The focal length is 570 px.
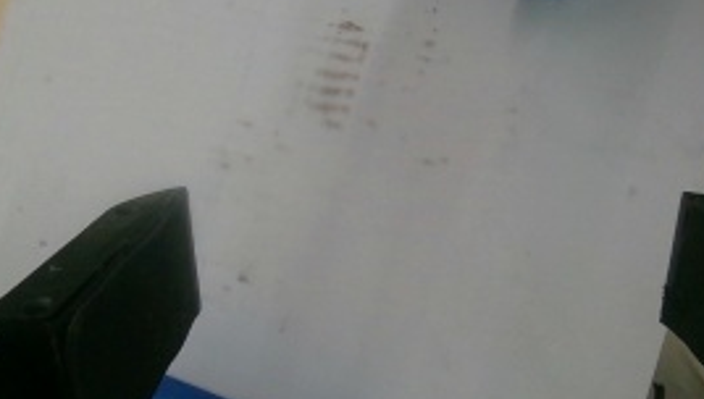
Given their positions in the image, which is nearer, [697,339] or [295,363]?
[697,339]

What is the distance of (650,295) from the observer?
12.83 inches

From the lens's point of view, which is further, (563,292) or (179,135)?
(179,135)

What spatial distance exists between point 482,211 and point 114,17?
0.30 metres

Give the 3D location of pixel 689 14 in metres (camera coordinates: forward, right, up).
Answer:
(0.329, 0.203, 0.111)

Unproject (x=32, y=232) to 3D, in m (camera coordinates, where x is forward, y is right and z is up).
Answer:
(0.422, -0.231, -0.023)

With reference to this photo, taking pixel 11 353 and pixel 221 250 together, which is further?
pixel 221 250

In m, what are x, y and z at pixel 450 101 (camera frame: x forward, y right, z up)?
(0.359, 0.063, 0.063)

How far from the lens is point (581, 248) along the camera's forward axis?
33.6 centimetres

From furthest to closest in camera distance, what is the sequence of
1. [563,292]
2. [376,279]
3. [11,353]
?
[376,279], [563,292], [11,353]

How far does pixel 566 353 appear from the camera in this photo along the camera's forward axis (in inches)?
13.17

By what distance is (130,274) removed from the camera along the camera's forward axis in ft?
0.25

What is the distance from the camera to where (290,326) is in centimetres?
37.4

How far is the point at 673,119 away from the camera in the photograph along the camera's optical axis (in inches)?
12.93

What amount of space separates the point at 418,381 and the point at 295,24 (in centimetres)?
24.6

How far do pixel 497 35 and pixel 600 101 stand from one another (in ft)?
0.25

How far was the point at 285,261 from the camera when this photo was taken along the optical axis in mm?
377

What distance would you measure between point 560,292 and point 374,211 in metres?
0.12

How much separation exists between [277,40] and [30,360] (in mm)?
348

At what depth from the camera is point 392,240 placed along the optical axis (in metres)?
0.36

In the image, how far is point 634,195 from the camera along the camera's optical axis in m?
0.33

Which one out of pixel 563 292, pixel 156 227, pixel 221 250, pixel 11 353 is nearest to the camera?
pixel 11 353

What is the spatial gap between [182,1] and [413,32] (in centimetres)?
16.9
